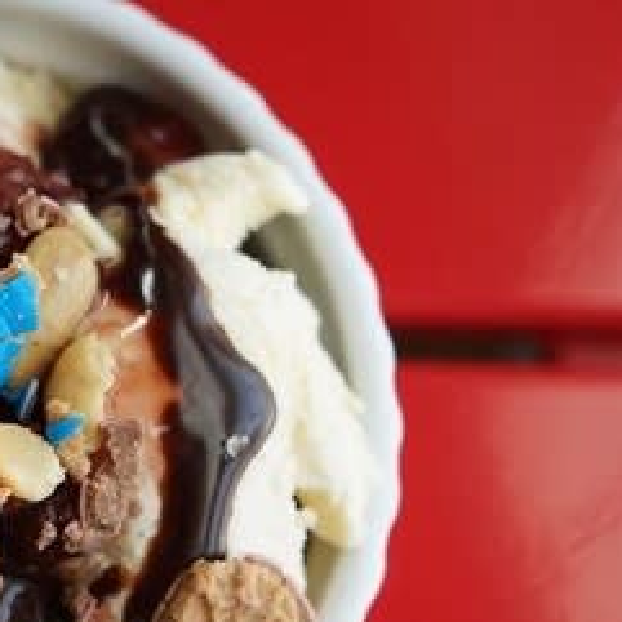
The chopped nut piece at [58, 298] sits 28 cm from the camera.
